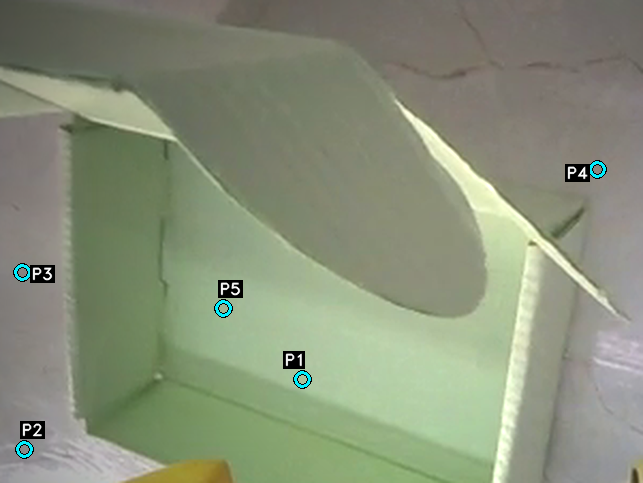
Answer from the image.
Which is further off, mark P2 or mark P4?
mark P2

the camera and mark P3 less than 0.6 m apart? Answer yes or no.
yes

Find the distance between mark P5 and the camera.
0.302 m

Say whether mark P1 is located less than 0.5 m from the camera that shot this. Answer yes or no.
yes

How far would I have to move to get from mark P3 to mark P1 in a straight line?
0.135 m

